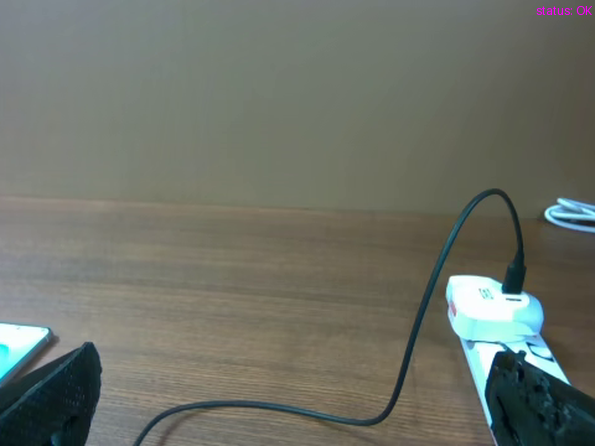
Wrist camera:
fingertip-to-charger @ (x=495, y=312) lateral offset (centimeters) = 16 right
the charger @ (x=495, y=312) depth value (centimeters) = 32
